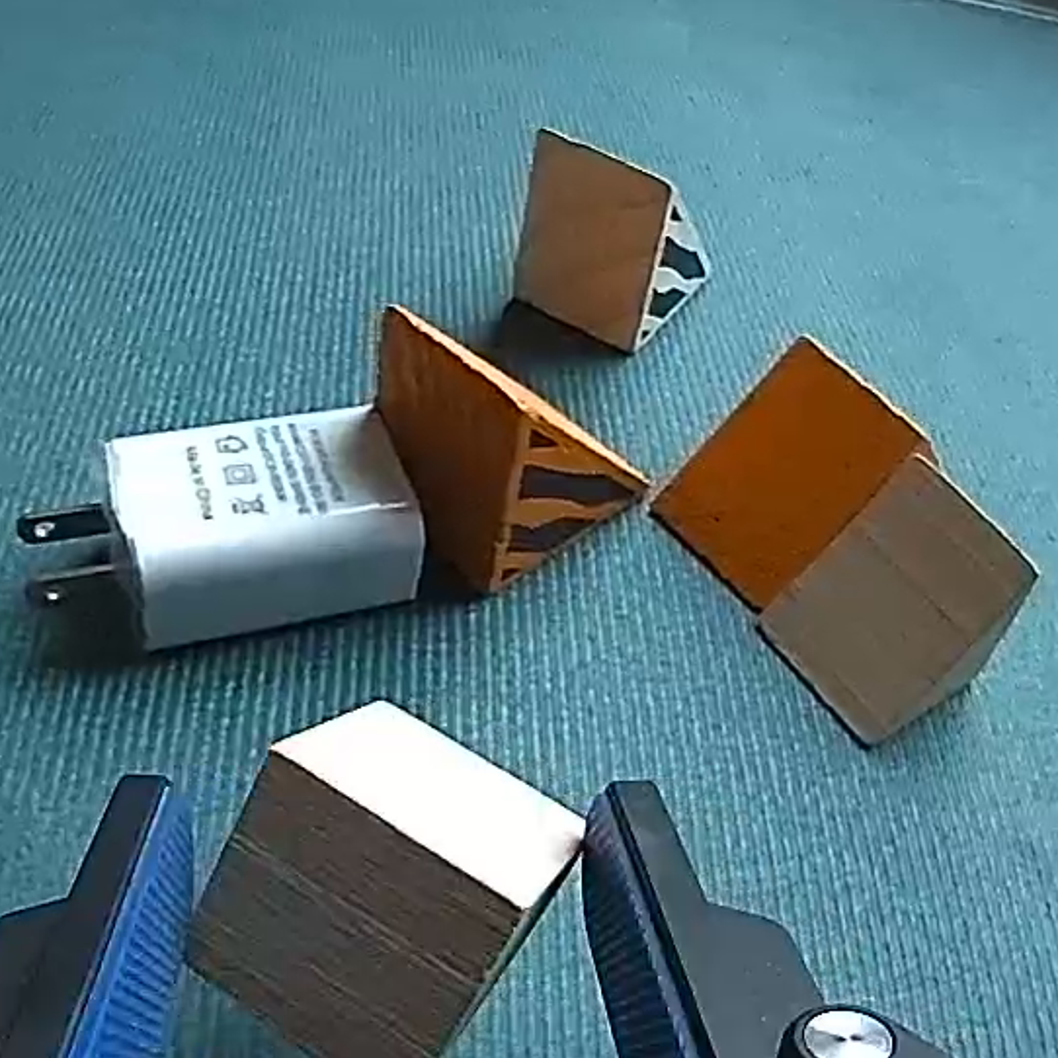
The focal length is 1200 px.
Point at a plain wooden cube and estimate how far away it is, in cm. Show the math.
Position in the image: (387, 918)
Edges: (242, 805), (501, 974)
Size in the image = √((501 - 242)² + (974 - 805)²) = 309 px
Physical size ≈ 3.0 cm
Distance = focal length × physical size / size in the image = 1200 × 3.0 / 309 = 11.7 cm
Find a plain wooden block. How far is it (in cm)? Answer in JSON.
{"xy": [908, 606], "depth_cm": 17.3}
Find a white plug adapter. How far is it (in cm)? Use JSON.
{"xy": [254, 524], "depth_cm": 16.9}
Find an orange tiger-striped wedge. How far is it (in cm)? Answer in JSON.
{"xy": [492, 449], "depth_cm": 17.1}
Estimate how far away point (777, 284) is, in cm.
26.4
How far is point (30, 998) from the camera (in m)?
0.08
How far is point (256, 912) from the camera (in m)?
0.12
